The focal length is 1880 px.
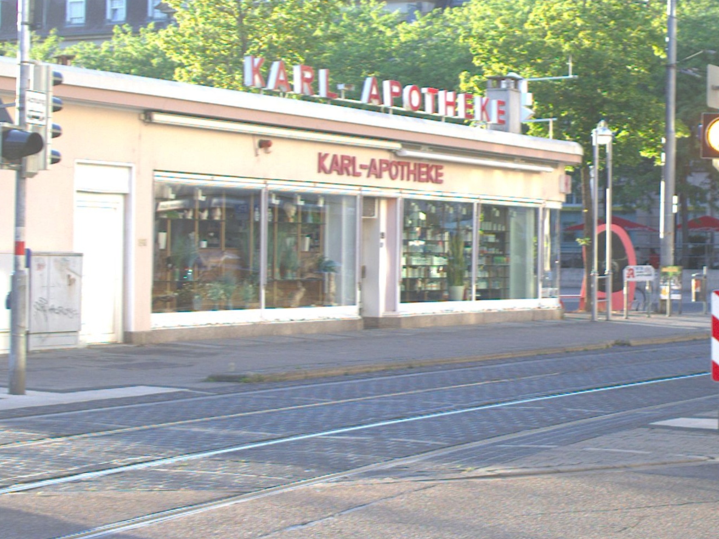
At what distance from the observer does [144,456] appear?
12966 millimetres

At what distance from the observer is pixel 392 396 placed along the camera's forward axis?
61.1 ft

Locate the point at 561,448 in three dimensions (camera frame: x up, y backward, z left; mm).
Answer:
(-1271, -13413, -1444)

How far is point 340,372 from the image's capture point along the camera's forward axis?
22.1 m

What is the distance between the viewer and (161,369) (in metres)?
22.0

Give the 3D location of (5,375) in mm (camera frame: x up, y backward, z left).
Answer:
(-1135, -20424, 3821)

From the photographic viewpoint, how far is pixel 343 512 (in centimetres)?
1014

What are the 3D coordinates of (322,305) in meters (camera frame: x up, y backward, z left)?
(-0.63, -33.28, 0.65)

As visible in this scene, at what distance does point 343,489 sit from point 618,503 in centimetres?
160

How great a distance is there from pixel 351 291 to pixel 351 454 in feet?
71.6

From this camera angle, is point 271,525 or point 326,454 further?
point 326,454

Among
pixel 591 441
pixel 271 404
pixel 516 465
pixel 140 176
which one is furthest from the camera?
pixel 140 176

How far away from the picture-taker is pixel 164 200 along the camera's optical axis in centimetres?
2900

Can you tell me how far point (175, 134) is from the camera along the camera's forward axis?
2923 centimetres

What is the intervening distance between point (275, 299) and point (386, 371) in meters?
9.33

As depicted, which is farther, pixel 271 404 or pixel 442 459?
pixel 271 404

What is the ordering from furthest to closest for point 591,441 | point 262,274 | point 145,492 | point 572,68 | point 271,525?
point 572,68, point 262,274, point 591,441, point 145,492, point 271,525

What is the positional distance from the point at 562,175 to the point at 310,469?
30.3 meters

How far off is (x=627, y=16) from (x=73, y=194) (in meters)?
24.4

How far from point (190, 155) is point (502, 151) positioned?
10.8 m

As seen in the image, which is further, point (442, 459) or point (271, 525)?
point (442, 459)

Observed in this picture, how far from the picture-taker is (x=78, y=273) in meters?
26.5

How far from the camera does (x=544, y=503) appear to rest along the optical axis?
424 inches
